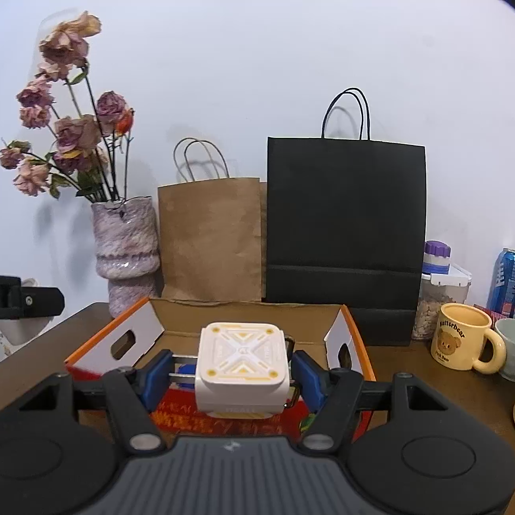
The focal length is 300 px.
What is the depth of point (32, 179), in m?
0.411
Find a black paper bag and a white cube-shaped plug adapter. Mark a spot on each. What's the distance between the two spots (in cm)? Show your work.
Black paper bag: at (348, 203), depth ≈ 40.6 cm
White cube-shaped plug adapter: at (242, 372), depth ≈ 11.6 cm
Gap in the image plane ≈ 23.1 cm
Depth gap = 40.6 − 11.6 = 29.0 cm
Straight-line distance = √(gap in the image plane² + depth gap²) = √(23.1² + 29.0²) = 37.1 cm
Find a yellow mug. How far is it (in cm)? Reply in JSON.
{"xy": [462, 333], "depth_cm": 33.0}
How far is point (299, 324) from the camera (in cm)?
45.9
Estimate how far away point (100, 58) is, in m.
0.511
